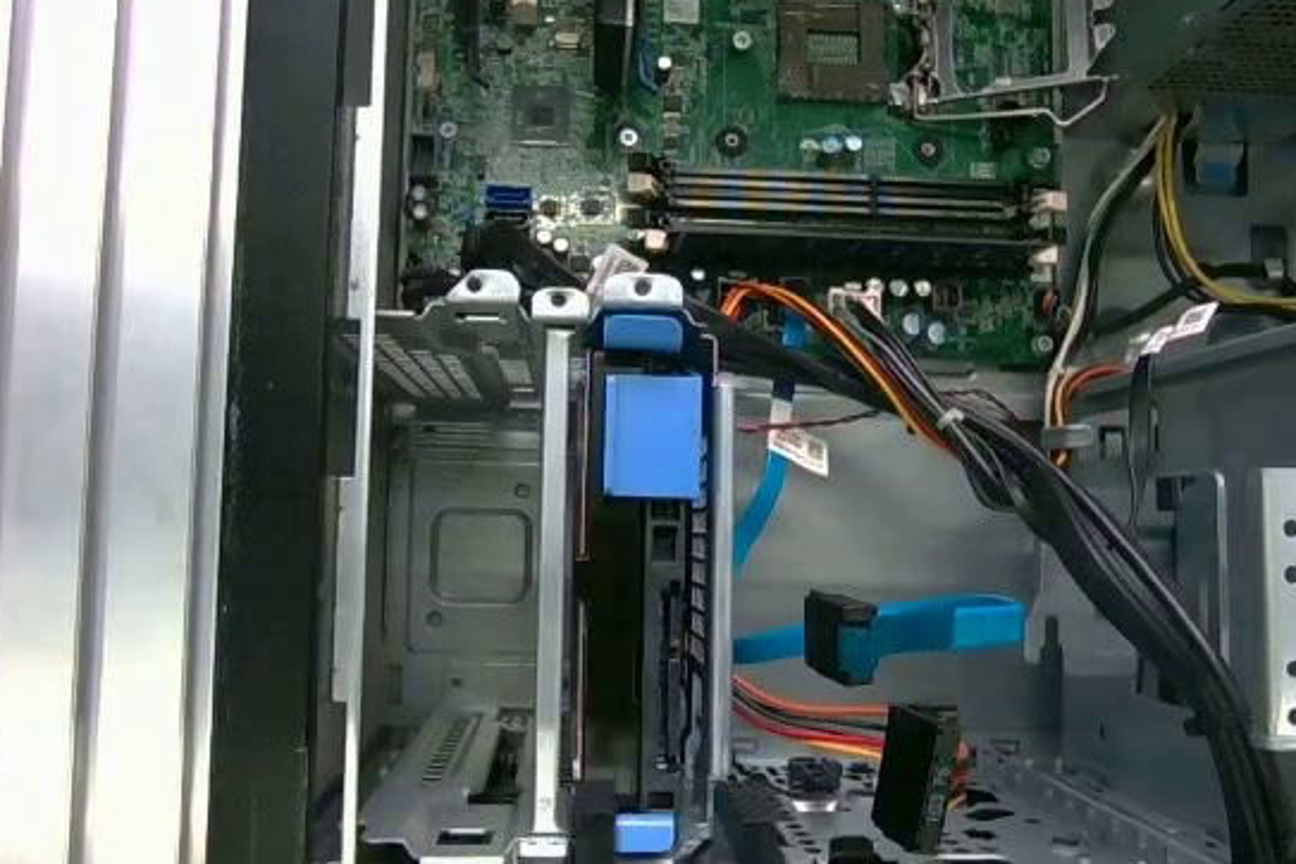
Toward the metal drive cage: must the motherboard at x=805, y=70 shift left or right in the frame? Left
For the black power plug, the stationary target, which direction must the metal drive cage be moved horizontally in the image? Right
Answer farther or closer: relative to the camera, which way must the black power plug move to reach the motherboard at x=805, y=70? Farther
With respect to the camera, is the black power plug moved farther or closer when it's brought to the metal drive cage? Farther
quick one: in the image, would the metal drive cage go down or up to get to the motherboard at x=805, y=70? Up
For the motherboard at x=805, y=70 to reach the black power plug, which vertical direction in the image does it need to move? Down
